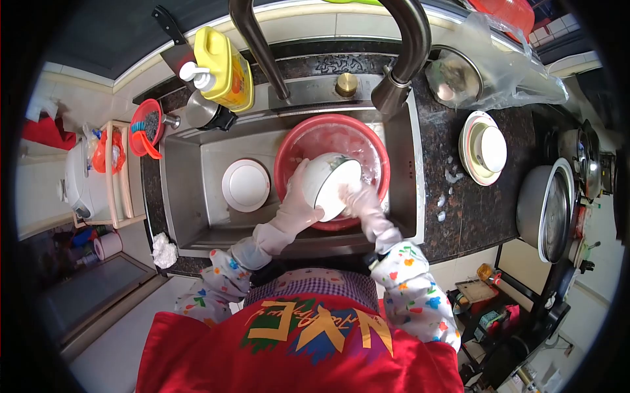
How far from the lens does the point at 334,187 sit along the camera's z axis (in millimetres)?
495

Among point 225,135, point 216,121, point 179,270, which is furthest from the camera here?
point 225,135

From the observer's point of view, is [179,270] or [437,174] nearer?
[437,174]

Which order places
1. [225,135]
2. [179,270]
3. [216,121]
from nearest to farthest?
[216,121]
[179,270]
[225,135]

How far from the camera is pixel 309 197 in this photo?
375mm

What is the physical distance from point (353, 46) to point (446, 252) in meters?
0.621

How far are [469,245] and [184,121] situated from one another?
91.5 centimetres

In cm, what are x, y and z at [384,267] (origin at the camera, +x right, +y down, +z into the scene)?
(12.0, 14.0, 36.4)

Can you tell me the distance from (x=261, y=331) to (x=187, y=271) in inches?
19.50

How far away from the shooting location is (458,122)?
0.438 metres

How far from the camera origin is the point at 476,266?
1.221 meters

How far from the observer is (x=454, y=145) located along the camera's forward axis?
1.470 ft

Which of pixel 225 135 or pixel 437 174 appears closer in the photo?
pixel 437 174

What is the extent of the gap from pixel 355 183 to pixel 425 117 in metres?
0.254

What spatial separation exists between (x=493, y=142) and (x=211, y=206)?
2.979 ft

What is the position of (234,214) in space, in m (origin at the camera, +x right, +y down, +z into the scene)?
(-0.324, 0.070, 0.681)

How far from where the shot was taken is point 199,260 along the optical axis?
49.5 cm

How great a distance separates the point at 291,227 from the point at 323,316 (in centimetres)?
18.3

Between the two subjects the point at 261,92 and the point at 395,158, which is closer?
the point at 261,92

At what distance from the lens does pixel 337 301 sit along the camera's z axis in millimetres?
273

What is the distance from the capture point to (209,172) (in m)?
0.666

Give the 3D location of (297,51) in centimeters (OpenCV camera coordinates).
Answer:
(-12.4, -69.5, 78.2)

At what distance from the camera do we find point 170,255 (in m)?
0.468
